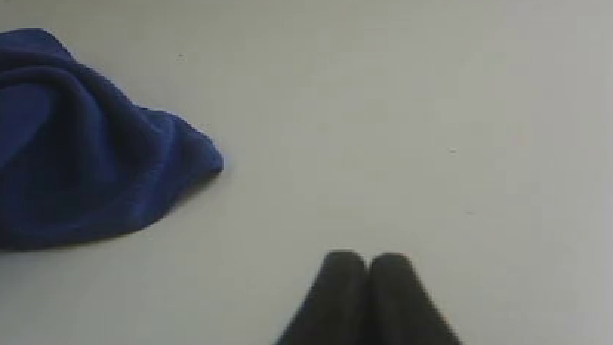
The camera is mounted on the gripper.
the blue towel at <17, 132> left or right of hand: left
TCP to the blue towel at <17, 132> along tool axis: 21.7 cm
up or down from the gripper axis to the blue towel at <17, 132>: down
